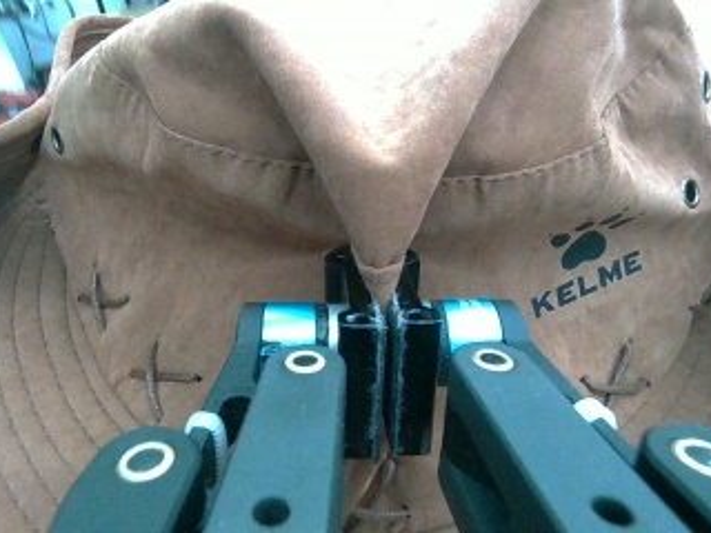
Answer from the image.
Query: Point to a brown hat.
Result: column 381, row 167
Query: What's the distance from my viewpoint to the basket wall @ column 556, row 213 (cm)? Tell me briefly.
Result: I can't find the basket wall in this picture.
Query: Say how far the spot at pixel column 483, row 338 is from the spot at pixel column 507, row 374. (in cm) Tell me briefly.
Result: 1.6 centimetres
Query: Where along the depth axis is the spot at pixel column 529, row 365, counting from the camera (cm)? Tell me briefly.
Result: 7.5 centimetres or so.
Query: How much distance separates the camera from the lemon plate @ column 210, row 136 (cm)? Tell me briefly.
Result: No lemon plate in view, so I can't say.
